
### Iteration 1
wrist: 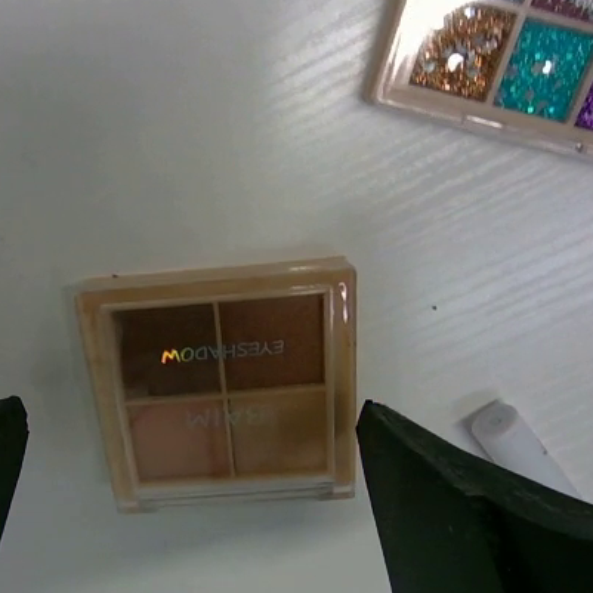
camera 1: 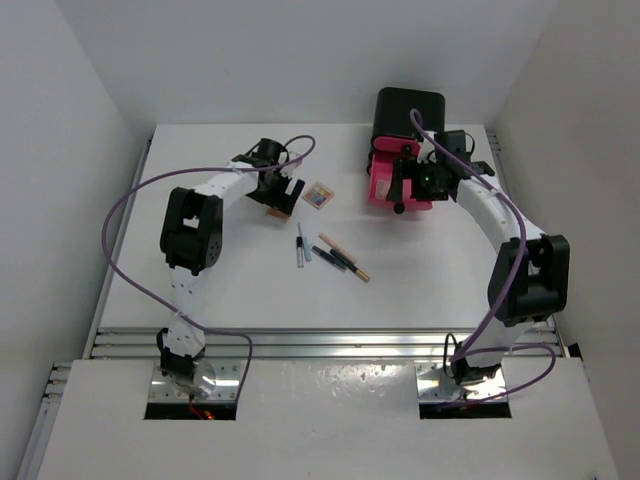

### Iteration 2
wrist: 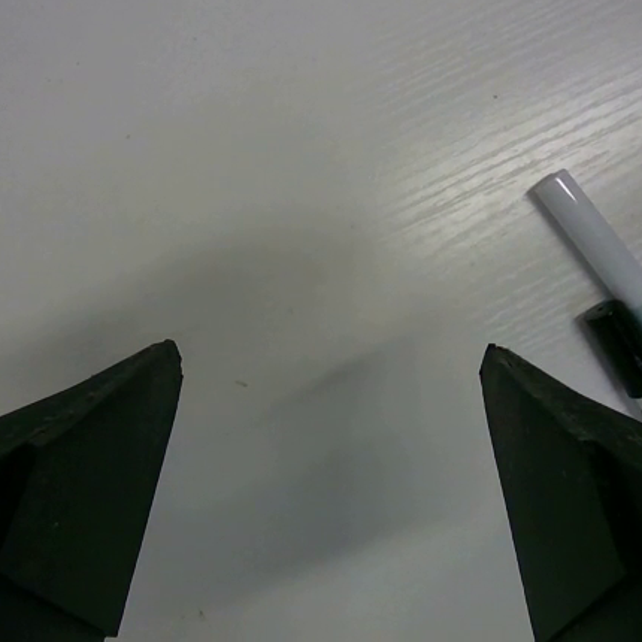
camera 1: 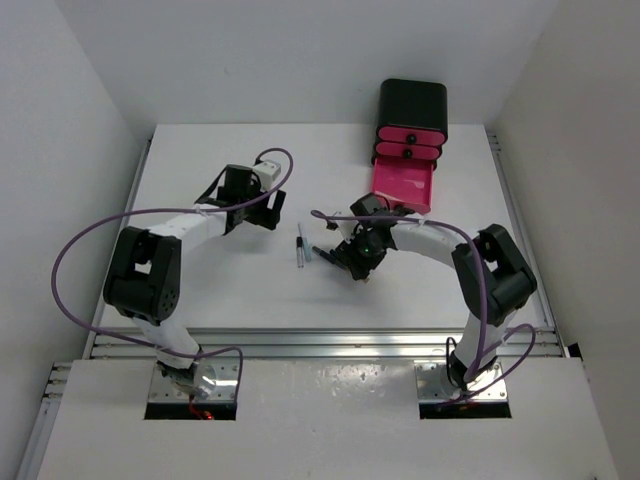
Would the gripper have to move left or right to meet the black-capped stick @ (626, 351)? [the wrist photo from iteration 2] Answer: Right!
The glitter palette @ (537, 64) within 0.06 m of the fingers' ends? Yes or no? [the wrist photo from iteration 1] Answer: no
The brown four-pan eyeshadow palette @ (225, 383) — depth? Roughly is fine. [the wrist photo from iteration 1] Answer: Estimated at 0.15 m.
